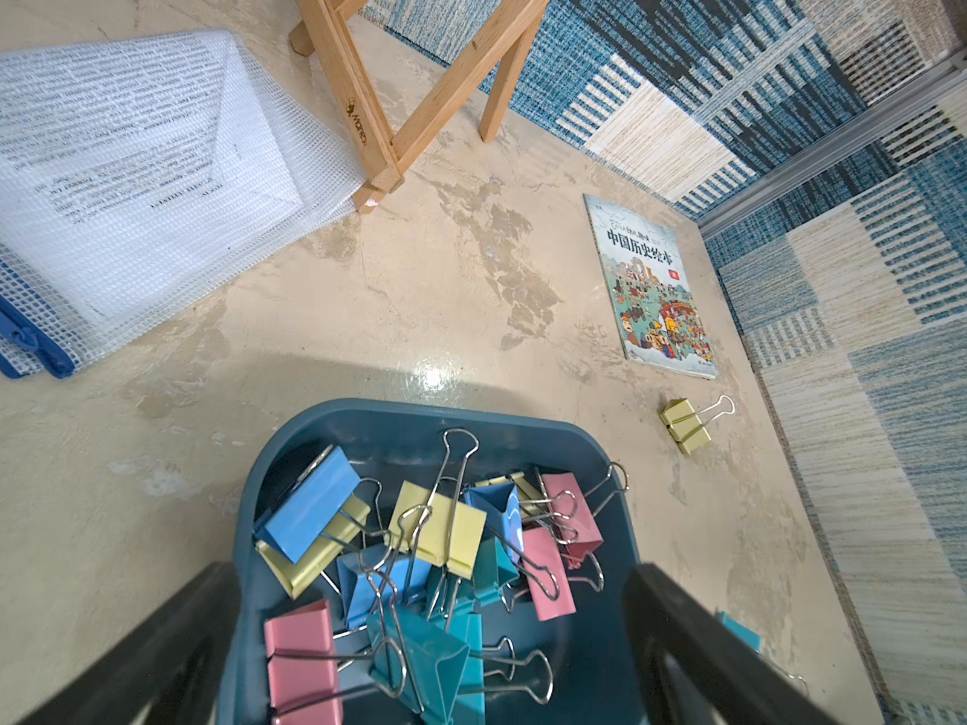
Operator: How far is the teal binder clip at (437, 653) from where the fingertips are in m? No need to be exact. Format: JSON
Robot: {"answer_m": 0.12}
Operator: where's the pink clip at (304, 681) from the tool tip, lateral vertical and depth
(Unit: m) No need to be exact. Format: JSON Use signs: + is right and up and forward.
Robot: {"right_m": -0.06, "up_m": -0.12, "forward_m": 0.04}
